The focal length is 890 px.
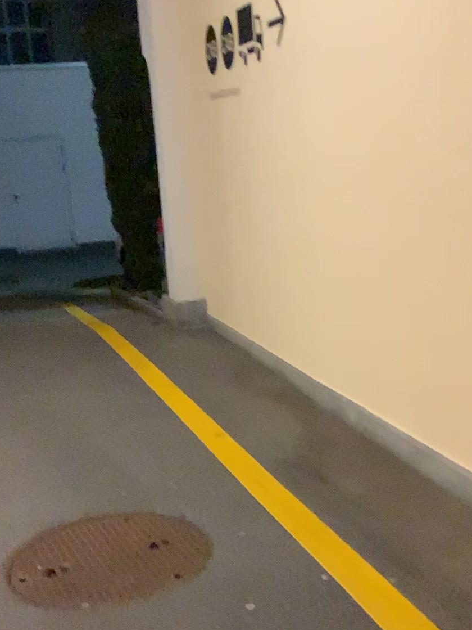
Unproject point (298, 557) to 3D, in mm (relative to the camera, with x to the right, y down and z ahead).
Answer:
(222, 861, 3124)

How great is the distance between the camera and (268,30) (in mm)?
5037

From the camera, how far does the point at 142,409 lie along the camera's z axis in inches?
194

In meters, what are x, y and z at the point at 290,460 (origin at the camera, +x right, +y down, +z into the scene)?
(0.25, 0.67, 4.06)

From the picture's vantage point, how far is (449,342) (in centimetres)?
352

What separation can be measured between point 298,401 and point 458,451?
4.85ft

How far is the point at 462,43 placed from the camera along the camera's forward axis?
124 inches

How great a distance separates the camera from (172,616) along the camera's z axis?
2.80m

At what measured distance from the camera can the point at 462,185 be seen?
329 cm

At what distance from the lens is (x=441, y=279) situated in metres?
3.53

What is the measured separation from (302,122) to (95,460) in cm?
204

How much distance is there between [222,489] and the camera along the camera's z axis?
3.80m

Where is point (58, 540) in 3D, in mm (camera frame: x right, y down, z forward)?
(-692, 877, 3418)

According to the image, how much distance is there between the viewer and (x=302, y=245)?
16.2 ft
